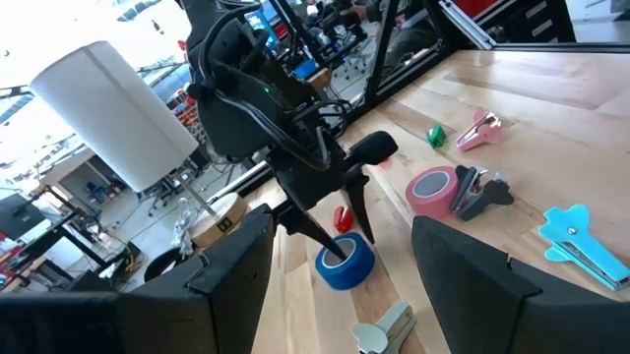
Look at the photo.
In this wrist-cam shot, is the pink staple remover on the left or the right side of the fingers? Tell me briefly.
Right, no doubt.
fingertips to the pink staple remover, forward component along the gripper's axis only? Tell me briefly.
Something like 0.28 meters.
